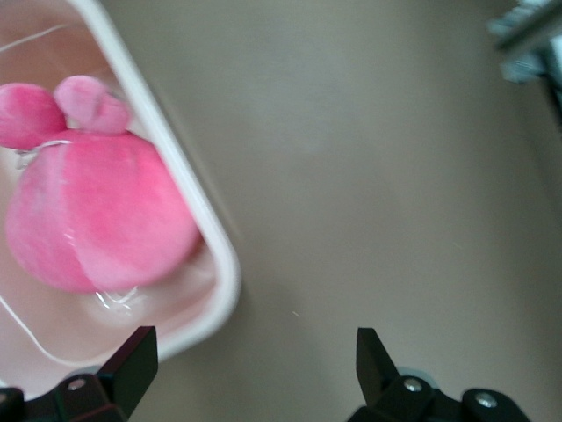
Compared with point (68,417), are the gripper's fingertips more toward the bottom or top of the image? top
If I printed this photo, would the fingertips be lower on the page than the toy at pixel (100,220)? yes
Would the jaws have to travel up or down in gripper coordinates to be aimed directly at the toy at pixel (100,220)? up
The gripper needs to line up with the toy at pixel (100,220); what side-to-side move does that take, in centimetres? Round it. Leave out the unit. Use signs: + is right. -15
